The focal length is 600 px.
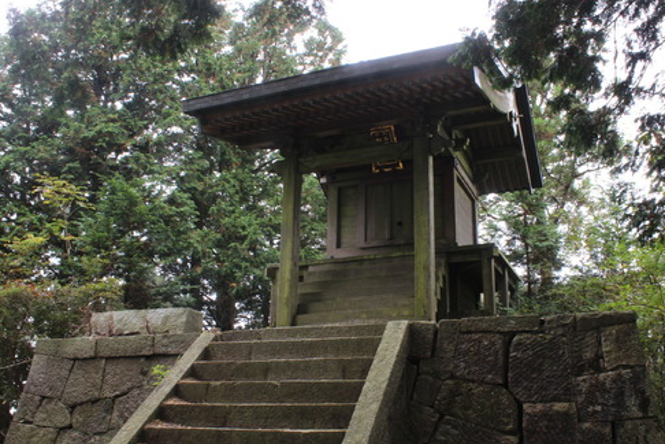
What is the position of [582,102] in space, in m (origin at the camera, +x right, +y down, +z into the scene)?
(2.65, -1.27, 6.34)

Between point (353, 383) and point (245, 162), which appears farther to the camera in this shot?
point (245, 162)

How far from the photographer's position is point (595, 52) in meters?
5.81

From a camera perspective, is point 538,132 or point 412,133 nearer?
point 412,133

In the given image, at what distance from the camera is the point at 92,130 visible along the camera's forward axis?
15.4m

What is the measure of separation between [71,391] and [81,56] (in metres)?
11.9

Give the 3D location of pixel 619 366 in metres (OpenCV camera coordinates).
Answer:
(2.14, 1.08, 4.42)

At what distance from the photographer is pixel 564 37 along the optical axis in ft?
19.0

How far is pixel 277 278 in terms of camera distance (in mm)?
8269

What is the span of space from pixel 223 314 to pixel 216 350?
9.98 meters

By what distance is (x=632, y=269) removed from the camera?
319 inches

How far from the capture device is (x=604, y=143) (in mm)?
6176

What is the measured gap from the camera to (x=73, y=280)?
1109 cm

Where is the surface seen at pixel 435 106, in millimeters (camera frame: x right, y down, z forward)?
(1269, -1417, 7361)

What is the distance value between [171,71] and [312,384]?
1295 cm

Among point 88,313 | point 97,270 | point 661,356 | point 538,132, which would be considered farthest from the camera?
point 538,132

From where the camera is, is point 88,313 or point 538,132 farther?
point 538,132

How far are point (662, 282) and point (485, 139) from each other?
3.46m

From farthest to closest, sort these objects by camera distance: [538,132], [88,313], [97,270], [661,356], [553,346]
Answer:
[538,132], [97,270], [88,313], [661,356], [553,346]

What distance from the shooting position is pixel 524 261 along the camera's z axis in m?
14.0

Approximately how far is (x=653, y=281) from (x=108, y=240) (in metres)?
10.3

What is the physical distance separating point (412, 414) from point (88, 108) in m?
13.7

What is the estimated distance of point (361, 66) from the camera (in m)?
6.77
